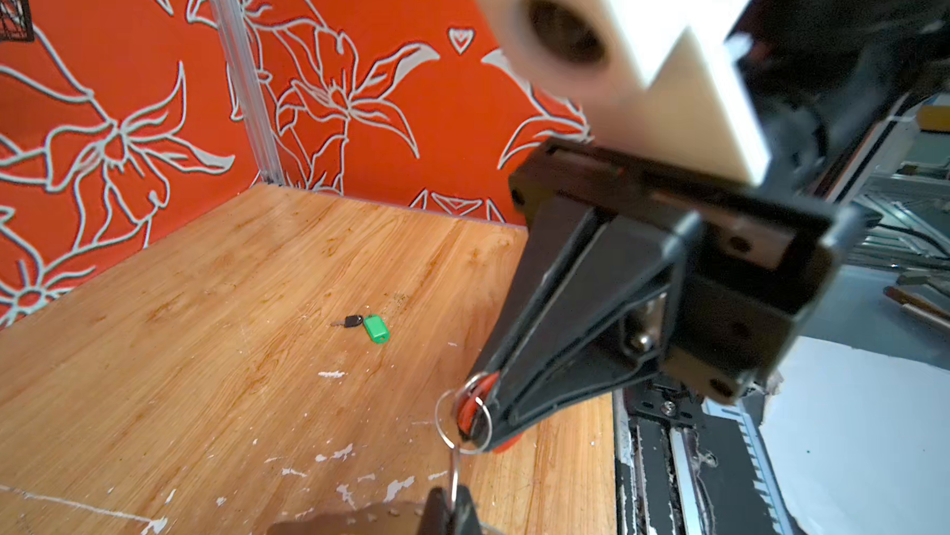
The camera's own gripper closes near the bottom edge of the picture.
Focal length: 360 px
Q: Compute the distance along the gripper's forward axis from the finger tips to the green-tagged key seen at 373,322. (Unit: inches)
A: Approximately 13.0 inches
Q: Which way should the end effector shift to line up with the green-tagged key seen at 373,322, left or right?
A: Left
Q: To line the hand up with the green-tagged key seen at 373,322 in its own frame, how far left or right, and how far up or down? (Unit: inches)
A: 3.6 inches to the left; 5.4 inches down
